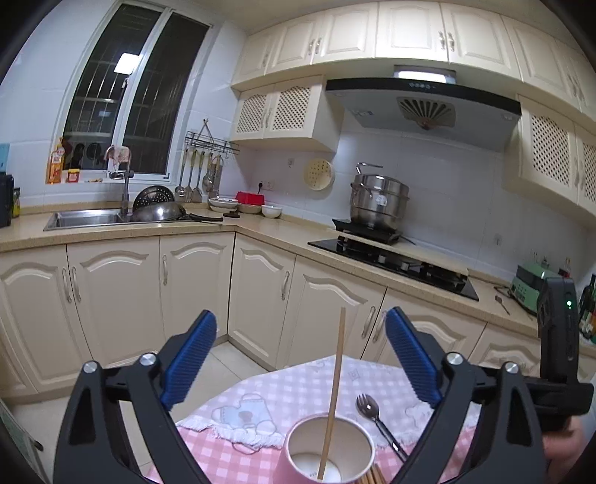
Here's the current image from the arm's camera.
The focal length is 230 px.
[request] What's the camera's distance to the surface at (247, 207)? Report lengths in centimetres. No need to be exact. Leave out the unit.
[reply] 165
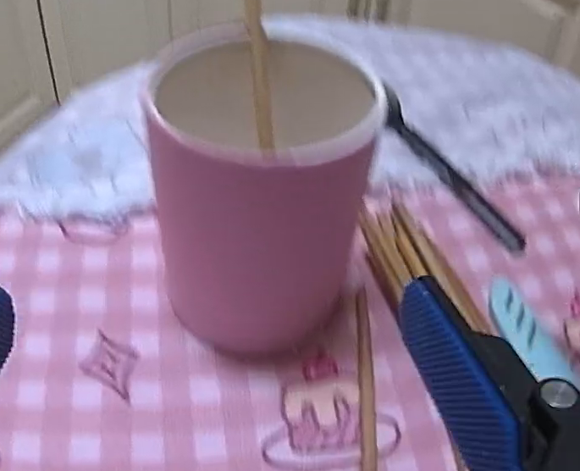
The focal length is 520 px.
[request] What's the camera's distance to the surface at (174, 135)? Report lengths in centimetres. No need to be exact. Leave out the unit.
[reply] 15
